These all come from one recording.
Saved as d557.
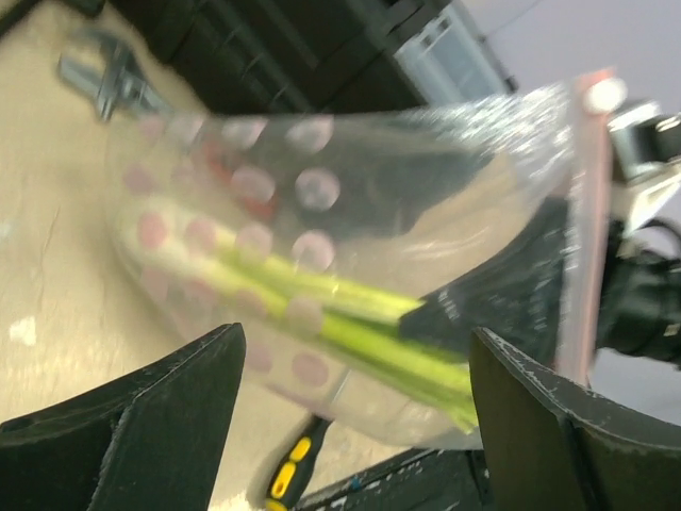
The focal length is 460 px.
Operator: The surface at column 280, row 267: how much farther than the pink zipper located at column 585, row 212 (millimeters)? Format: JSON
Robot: {"estimate_mm": 71}
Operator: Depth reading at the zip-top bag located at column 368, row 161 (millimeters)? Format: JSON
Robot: {"estimate_mm": 265}
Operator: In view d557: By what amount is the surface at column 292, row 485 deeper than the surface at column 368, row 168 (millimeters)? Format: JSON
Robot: {"estimate_mm": 126}
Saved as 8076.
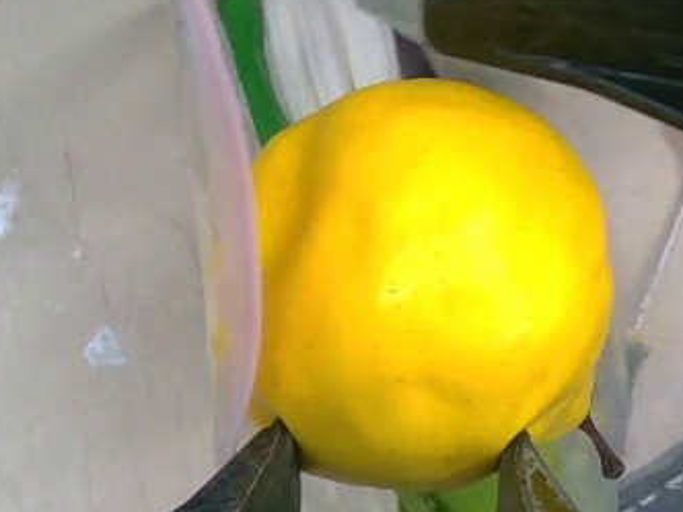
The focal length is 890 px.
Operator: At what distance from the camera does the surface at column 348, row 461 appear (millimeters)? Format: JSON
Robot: {"estimate_mm": 133}
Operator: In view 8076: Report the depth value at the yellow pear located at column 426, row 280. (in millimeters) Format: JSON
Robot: {"estimate_mm": 122}
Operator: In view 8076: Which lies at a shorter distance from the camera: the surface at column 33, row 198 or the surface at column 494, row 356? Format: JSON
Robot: {"estimate": "surface at column 494, row 356"}
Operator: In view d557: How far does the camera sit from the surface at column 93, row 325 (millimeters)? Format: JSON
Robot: {"estimate_mm": 361}
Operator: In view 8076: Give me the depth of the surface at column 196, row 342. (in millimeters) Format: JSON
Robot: {"estimate_mm": 402}
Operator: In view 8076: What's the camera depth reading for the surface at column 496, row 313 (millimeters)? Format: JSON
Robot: {"estimate_mm": 122}
